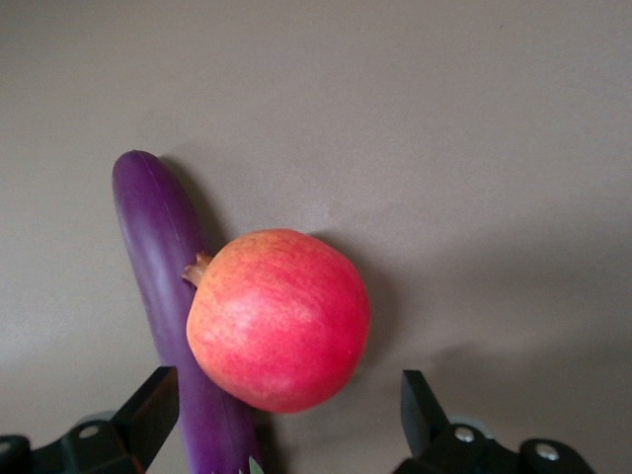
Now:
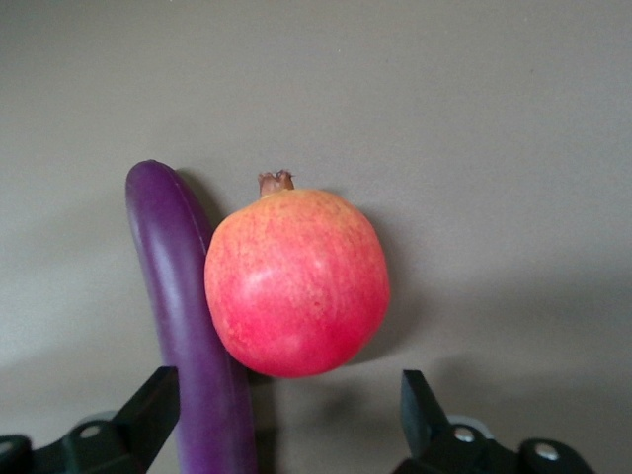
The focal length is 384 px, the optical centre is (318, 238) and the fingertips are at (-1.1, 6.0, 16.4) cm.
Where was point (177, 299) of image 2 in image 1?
[169, 293]
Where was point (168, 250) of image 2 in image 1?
[156, 242]
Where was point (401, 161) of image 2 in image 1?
[380, 128]
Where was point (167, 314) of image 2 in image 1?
[161, 310]
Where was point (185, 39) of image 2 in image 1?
[158, 24]
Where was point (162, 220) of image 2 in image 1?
[148, 211]
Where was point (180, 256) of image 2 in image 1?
[168, 247]
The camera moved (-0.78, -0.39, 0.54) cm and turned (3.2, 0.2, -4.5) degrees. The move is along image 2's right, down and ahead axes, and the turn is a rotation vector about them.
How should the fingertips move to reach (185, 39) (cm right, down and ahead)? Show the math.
In image 1: (158, 24)
Lens distortion: small
Corrected for the turn = (158, 24) rotated by (-3.2, -0.2, 4.5) degrees = (177, 40)
Parallax in x = 177 − 185 = -8 px, too small to triangulate
Estimated depth ≈ 23.9 cm
Right of the camera ≈ -8.4 cm
Down from the camera ≈ -12.5 cm
Offset = (right, down, depth) − fingertips = (-8.4, -12.5, 23.9) − (-1.1, 6.0, 16.4) = (-7.3, -18.5, 7.5) cm
Would the fingertips close on that exact spot? no
